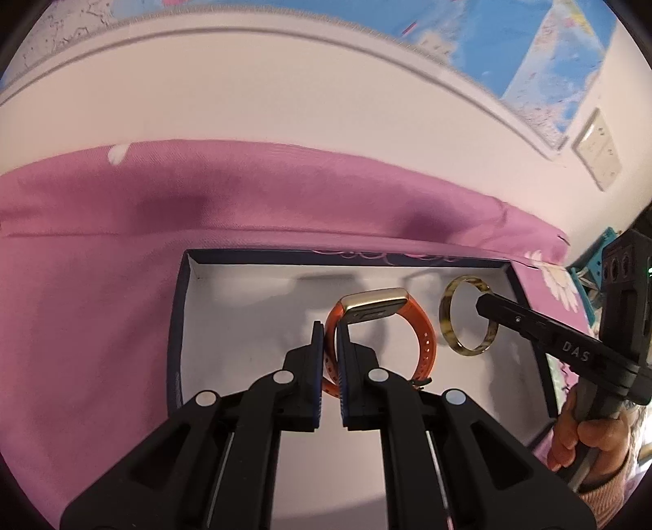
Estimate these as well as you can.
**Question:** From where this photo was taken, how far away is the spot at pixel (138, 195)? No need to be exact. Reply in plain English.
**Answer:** The spot at pixel (138, 195) is at a depth of 165 mm.

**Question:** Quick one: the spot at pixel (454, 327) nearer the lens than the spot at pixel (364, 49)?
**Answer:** no

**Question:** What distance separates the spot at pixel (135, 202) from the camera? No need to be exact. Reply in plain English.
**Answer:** The spot at pixel (135, 202) lies at roughly 167 mm from the camera.

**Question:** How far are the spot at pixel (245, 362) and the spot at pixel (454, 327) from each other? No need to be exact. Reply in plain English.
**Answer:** The straight-line distance between the spot at pixel (245, 362) and the spot at pixel (454, 327) is 162 mm.

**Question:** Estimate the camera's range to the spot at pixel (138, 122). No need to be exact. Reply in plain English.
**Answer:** The estimated depth of the spot at pixel (138, 122) from the camera is 140 mm.

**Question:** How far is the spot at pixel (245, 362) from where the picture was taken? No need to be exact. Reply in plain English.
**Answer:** The estimated depth of the spot at pixel (245, 362) from the camera is 132 mm.

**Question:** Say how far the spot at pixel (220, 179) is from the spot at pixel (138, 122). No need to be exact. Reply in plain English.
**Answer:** The segment joining the spot at pixel (220, 179) and the spot at pixel (138, 122) has a length of 97 mm.

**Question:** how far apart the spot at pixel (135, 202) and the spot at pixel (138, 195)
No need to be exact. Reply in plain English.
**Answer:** The distance separating the spot at pixel (135, 202) and the spot at pixel (138, 195) is roughly 8 mm.

